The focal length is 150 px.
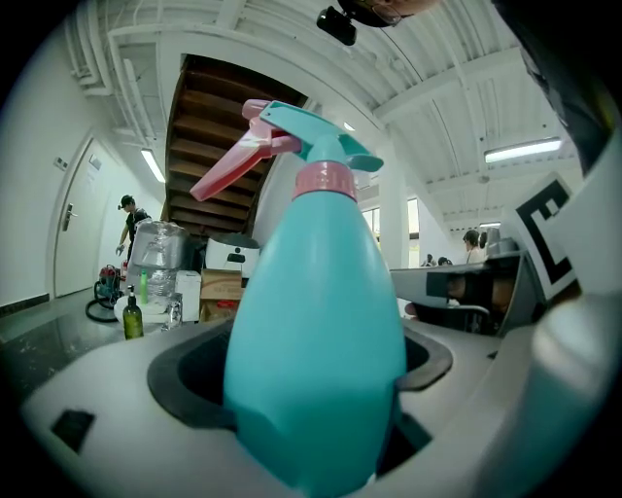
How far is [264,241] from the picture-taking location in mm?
1732

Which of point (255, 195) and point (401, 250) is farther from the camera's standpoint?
point (255, 195)

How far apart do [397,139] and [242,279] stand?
95.01 inches

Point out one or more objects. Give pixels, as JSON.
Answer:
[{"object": "spray bottle", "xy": [316, 340]}]

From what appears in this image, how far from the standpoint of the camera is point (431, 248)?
4.90 metres

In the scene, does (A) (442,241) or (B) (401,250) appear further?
(A) (442,241)

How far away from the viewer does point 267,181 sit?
2133 millimetres

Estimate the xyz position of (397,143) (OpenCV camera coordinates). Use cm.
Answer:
(108.4, -131.2, 144.8)

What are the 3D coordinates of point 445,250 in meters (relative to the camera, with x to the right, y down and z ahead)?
(5.065, 0.097, 4.392)

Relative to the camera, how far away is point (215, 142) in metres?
1.26

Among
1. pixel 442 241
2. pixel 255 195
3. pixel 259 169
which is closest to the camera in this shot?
pixel 259 169

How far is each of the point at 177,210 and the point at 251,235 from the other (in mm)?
1271

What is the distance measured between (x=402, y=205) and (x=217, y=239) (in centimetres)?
180.5

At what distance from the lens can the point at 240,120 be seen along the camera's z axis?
3.725 feet

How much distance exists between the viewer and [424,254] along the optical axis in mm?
5110

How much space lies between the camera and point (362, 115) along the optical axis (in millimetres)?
1115

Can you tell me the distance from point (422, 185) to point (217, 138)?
10.187 ft

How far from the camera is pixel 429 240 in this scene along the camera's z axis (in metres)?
5.00
